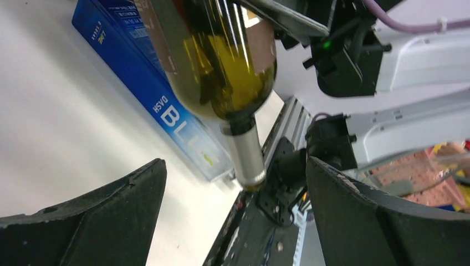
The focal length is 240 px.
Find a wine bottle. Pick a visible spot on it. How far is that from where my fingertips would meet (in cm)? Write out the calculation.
Where the fingertips would meet: pixel (235, 163), depth ≈ 14.9 cm
Wine bottle: pixel (213, 40), depth ≈ 12.2 cm
Forward = object depth - fingertip depth = 12.2 - 14.9 = -2.7 cm
Right of the fingertips ≈ -1.1 cm
Down from the fingertips ≈ -6.7 cm
Straight-line distance = √(forward² + right² + down²) = √((-2.7)² + (-1.1)² + (-6.7)²) = 7.3 cm
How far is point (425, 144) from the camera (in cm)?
31.9
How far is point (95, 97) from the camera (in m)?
0.28
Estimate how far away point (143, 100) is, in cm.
30.9
